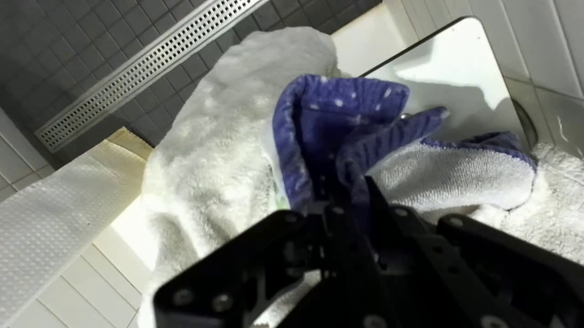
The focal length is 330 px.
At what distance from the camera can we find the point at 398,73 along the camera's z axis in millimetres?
300

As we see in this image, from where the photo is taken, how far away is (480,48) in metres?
0.284

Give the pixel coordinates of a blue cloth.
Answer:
(351, 97)

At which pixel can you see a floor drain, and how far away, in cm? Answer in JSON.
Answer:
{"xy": [150, 68], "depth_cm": 84.8}

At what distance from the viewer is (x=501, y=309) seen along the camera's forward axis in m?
0.074

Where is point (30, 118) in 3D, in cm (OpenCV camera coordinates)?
(-70.2, -12.2, 89.9)

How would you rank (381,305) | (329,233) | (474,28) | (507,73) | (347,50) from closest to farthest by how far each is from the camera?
(381,305), (329,233), (474,28), (507,73), (347,50)

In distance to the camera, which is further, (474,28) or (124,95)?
(124,95)

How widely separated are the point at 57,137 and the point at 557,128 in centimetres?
109.0

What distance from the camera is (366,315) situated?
0.231 ft

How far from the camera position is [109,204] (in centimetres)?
66.1

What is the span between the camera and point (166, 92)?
0.874 m

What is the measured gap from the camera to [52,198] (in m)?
0.566

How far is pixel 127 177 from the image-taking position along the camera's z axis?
73.4 cm

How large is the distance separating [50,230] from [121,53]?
0.490 meters

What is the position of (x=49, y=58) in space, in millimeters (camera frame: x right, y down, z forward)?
(-611, -264, 840)

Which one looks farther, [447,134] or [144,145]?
[144,145]

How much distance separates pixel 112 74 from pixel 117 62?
0.036 metres

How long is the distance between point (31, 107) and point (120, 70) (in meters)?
0.271
